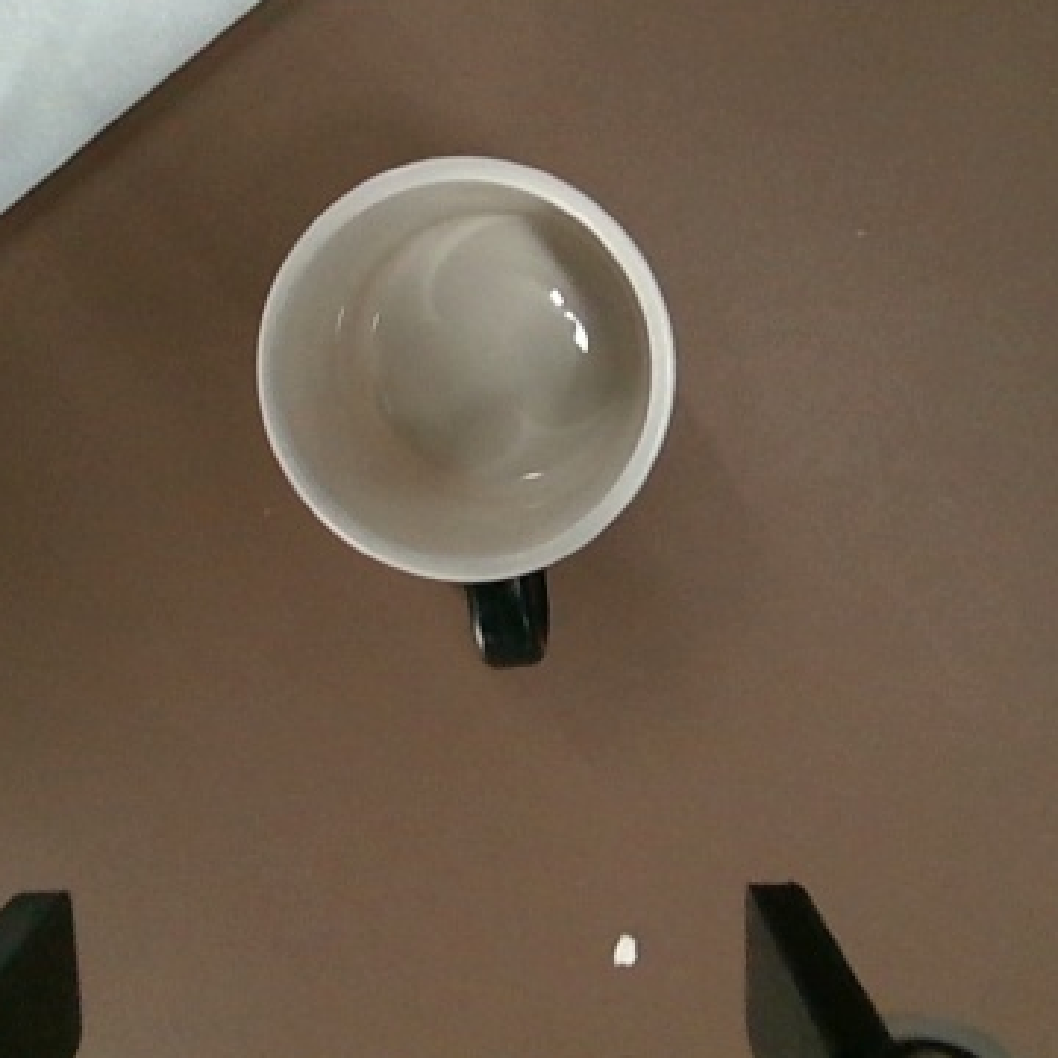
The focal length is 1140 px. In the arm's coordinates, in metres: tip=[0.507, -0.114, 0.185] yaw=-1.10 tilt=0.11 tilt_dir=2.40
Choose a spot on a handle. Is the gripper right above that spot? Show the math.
Handle: pixel (504, 609)
Going straight down, the gripper lands at: (503, 613)
Gap right in the image ≈ 0.000 m
Gap up in the image ≈ 0.001 m
Image right, in the arm's axes = (cos(yaw), sin(yaw)) = (cos(-1.10), sin(-1.10)) = (0.454, -0.891)
Image up, in the arm's axes = (-sin(yaw), cos(yaw)) = (0.891, 0.454)
Move = gap right * image right + gap up * image up = 0.000 * (0.454, -0.891) + 0.001 * (0.891, 0.454) = (0.001, 0.000) m
Goal = tip + move = (0.507, -0.114) + (0.001, 0.000) = (0.508, -0.114) m
Distance to move = sqrt(0.001^2 + 0.000^2) = 0.001 m
Lined up (within 0.02 m)? 0.001 < 0.02, so yes
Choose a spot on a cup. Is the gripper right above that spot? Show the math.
Cup: pixel (465, 374)
Going straight down, the gripper lands at: (503, 613)
Gap right in the image ≈ -0.012 m
Gap up in the image ≈ 0.066 m
Image right, in the arm's axes = (cos(yaw), sin(yaw)) = (cos(-1.10), sin(-1.10)) = (0.454, -0.891)
Image up, in the arm's axes = (-sin(yaw), cos(yaw)) = (0.891, 0.454)
Move = gap right * image right + gap up * image up = -0.012 * (0.454, -0.891) + 0.066 * (0.891, 0.454) = (0.053, 0.041) m
Goal = tip + move = (0.507, -0.114) + (0.053, 0.041) = (0.560, -0.073) m
Distance to move = sqrt(0.053^2 + 0.041^2) = 0.067 m
Lined up (within 0.02 m)? 0.067 >= 0.02, so no
